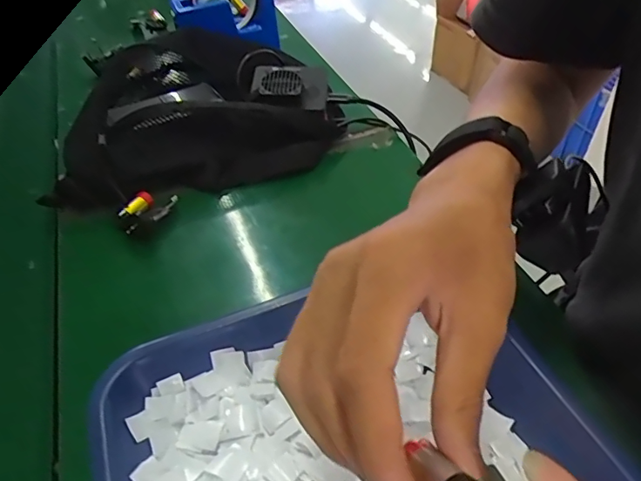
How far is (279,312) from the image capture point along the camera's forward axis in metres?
0.329

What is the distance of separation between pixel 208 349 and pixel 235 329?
21 millimetres

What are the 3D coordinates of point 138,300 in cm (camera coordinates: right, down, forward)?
(-14.7, 4.8, 39.7)

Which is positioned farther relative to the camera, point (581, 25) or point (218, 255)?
point (218, 255)

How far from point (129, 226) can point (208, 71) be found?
9.17 inches

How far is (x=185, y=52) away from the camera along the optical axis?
522 millimetres

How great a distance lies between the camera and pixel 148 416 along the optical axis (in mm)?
298

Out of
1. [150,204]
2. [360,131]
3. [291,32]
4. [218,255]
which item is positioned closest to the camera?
[218,255]

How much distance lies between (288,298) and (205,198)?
185 millimetres

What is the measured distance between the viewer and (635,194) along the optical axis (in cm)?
24.7

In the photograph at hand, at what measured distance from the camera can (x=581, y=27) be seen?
27.2cm

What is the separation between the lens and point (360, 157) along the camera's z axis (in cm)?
50.9

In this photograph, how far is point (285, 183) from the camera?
0.489 metres

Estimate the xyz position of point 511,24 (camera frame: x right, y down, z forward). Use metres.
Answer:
(0.110, -0.124, 0.284)

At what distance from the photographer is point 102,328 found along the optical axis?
1.256 feet

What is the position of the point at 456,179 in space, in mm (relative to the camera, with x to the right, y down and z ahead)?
(64, -29, 233)

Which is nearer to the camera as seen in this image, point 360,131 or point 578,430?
point 578,430

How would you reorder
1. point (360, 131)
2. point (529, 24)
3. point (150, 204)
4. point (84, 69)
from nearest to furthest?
point (529, 24) → point (150, 204) → point (360, 131) → point (84, 69)

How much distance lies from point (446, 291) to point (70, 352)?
31.0 centimetres

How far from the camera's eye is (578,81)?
361 millimetres

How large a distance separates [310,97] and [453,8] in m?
1.918

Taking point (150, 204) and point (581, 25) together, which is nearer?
point (581, 25)

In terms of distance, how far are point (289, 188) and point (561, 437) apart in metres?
0.317
